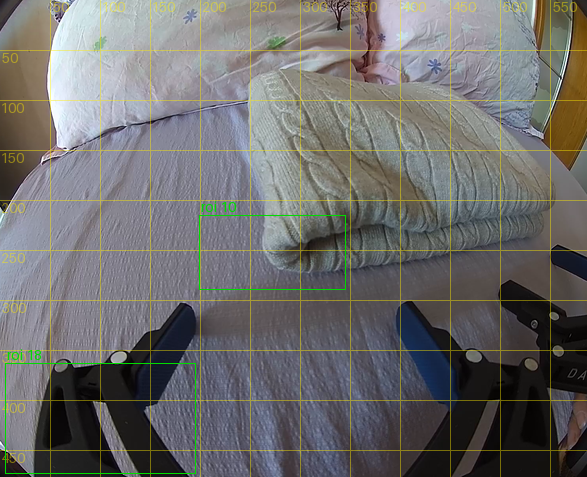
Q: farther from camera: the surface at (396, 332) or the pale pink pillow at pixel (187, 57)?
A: The pale pink pillow at pixel (187, 57).
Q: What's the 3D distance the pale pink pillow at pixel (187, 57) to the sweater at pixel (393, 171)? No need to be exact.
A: About 27 centimetres.
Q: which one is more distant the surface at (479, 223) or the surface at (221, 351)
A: The surface at (479, 223).
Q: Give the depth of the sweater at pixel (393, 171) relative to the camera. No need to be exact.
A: About 11 centimetres.
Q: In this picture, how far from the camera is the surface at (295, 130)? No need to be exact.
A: About 11 centimetres.
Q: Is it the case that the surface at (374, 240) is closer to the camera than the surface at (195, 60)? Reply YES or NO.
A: YES.
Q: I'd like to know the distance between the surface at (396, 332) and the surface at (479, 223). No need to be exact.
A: About 10 centimetres.
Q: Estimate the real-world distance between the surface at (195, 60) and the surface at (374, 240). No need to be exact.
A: About 28 centimetres.
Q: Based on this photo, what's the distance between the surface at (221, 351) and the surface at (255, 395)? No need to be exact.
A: About 3 centimetres.
